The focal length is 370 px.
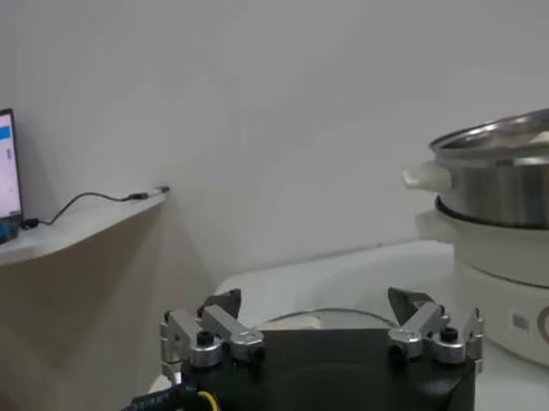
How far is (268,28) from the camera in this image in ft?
2.288

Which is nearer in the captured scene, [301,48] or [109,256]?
[301,48]

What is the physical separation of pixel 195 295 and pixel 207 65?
501 mm

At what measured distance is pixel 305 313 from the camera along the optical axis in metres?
0.561

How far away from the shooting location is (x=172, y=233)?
2.722ft

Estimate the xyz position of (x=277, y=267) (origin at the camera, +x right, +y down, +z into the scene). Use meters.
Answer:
(0.009, 0.136, 0.804)

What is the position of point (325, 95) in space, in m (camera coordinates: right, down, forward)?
(0.100, -0.212, 0.705)

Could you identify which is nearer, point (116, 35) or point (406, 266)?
point (406, 266)

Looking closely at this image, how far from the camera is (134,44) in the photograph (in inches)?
29.53

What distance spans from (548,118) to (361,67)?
0.328m

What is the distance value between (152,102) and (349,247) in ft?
1.660

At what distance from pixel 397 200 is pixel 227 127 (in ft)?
1.226

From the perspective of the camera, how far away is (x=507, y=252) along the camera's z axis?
1.043ft

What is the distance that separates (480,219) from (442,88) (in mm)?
419

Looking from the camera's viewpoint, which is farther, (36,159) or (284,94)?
(36,159)

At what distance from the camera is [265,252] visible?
80.1 cm

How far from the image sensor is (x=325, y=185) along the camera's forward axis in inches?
29.34

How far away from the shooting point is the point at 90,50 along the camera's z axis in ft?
2.525

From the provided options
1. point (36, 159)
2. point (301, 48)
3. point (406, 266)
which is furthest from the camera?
point (36, 159)

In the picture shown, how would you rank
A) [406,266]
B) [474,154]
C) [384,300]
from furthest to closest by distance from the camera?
1. [406,266]
2. [384,300]
3. [474,154]

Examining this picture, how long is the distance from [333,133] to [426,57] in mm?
217

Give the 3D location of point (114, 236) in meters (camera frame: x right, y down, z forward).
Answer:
(-0.362, 0.070, 0.856)

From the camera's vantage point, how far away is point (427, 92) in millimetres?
670
